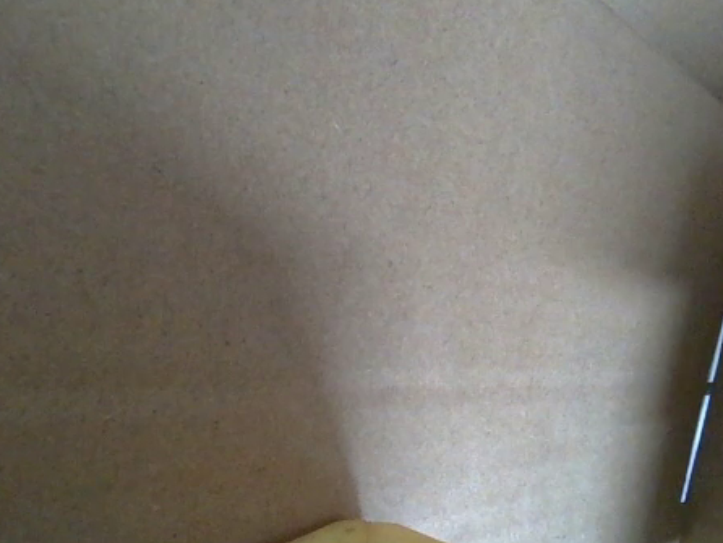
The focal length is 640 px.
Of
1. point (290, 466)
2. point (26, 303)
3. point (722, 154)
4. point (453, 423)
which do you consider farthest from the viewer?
point (722, 154)

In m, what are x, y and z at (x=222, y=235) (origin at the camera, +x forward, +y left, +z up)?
(0.074, 0.016, 0.004)

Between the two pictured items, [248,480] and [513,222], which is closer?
[248,480]

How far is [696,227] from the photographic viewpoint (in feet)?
0.525

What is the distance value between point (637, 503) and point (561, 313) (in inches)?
3.01

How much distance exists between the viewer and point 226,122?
0.238ft

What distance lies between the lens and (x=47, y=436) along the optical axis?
64 millimetres

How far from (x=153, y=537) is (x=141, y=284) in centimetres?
2.9

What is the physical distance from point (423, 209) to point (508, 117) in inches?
0.90

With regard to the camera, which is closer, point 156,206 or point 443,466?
point 156,206

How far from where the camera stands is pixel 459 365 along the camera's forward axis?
0.342 feet

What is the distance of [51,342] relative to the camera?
63mm

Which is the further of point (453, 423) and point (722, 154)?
point (722, 154)

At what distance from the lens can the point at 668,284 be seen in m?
0.155

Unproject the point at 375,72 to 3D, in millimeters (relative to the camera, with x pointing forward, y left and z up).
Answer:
(84, -2, 25)

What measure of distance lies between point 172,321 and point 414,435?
0.046 metres

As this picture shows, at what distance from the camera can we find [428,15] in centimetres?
8.9

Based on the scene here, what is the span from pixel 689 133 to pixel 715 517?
0.372ft

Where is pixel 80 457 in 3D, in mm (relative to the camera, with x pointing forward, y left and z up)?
(66, 30, -20)

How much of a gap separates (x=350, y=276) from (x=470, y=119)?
0.103 feet

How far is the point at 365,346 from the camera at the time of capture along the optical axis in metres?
0.090

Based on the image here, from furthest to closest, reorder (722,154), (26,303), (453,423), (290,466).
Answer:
1. (722,154)
2. (453,423)
3. (290,466)
4. (26,303)

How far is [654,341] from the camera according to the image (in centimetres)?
15.4
